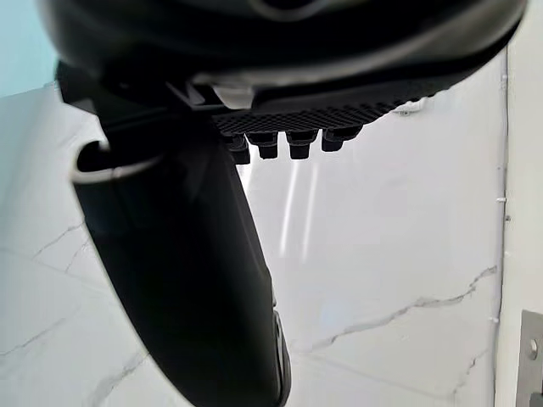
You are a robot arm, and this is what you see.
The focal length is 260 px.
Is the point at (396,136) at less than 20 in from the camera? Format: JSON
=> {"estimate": false}
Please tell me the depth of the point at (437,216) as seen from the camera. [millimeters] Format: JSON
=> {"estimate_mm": 527}
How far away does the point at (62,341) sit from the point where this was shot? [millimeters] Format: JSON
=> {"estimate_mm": 816}
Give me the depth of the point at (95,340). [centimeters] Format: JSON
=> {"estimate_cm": 76.3}
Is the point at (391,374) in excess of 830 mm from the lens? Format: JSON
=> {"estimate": false}
